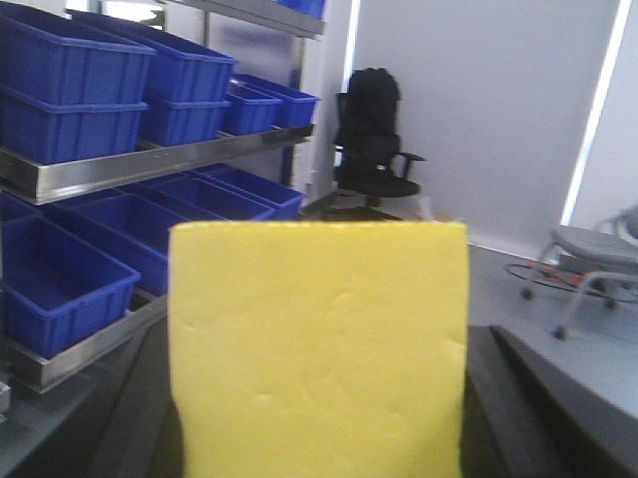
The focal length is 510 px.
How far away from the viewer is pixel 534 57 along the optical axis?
336.1cm

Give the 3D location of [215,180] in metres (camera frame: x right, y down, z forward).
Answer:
(-0.557, -0.317, 2.731)

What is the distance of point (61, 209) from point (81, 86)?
31.10 inches

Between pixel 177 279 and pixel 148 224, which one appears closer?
pixel 177 279

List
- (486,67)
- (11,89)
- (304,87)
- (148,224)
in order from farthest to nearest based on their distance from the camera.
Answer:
(486,67) > (304,87) > (148,224) > (11,89)

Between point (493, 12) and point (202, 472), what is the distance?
3.832 m

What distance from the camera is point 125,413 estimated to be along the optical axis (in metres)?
0.084

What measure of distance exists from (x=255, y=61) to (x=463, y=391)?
314.1cm

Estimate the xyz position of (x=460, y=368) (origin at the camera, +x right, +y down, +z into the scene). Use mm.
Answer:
(25, 23, 92)

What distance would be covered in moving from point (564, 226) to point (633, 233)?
34.0 cm

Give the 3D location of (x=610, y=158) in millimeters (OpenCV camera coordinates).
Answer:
(1887, -523, 3316)

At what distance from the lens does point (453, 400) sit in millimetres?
92

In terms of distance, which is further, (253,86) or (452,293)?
(253,86)

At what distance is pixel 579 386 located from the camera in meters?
0.086

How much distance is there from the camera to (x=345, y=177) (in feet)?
11.454

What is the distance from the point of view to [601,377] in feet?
7.272

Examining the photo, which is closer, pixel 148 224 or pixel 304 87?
pixel 148 224

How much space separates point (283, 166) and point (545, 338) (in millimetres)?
1708

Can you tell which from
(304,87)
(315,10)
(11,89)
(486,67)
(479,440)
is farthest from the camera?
(486,67)

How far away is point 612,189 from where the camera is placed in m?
3.353

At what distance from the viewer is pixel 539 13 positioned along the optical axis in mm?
3288

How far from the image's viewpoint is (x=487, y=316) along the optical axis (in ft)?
8.707

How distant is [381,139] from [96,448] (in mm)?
3483
